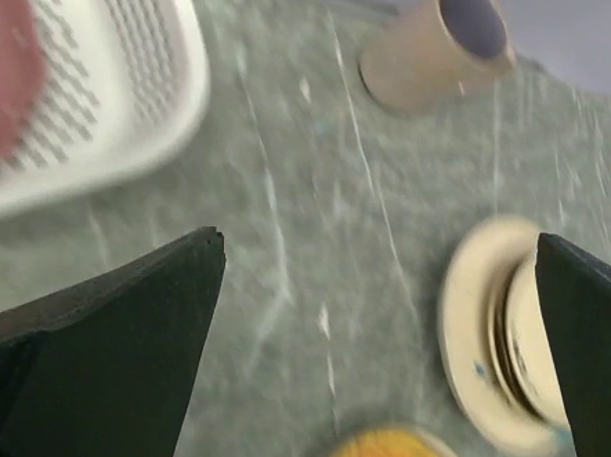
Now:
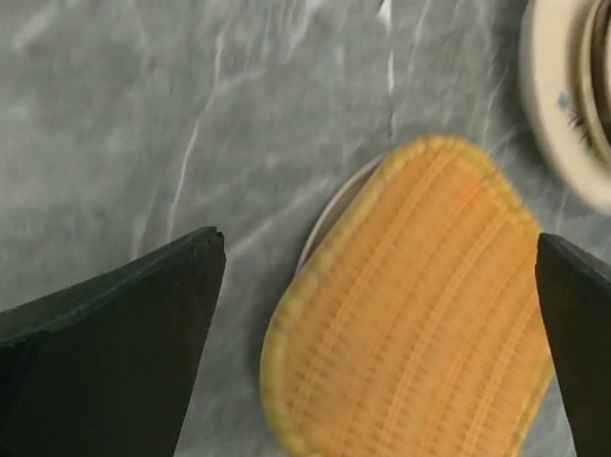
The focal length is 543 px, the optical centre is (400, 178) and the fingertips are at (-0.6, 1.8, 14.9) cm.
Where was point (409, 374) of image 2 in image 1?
out of view
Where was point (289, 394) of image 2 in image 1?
out of view
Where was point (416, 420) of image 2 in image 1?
out of view
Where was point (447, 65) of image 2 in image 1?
[380, 349]
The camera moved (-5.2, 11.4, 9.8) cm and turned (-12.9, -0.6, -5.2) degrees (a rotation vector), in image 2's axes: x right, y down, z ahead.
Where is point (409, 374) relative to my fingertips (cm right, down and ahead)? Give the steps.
Same point in image 1: out of view, so can't triangulate
Estimated depth ≈ 30.8 cm
Right of the camera = (x - centre x) × depth / focal length = (409 - 400) × 30.8 / 543 = 0.5 cm
Down from the camera = (y - centre y) × depth / focal length = (374 - 178) × 30.8 / 543 = 11.1 cm
From the fingertips = (right, down, depth) - fingertips = (0.5, 11.1, 30.8) - (-0.6, 1.8, 14.9) = (1.1, 9.3, 15.9) cm
If I closed now, would that point be between the fingertips? no
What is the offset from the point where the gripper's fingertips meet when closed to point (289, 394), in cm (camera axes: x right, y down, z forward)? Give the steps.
Same point in image 1: out of view, so can't triangulate
Estimated depth ≈ 25.2 cm
Right of the camera = (x - centre x) × depth / focal length = (289 - 400) × 25.2 / 543 = -5.2 cm
Down from the camera = (y - centre y) × depth / focal length = (394 - 178) × 25.2 / 543 = 10.0 cm
From the fingertips = (right, down, depth) - fingertips = (-5.2, 10.0, 25.2) - (-0.6, 1.8, 14.9) = (-4.6, 8.2, 10.3) cm
If I closed now, would that point be between the fingertips? no
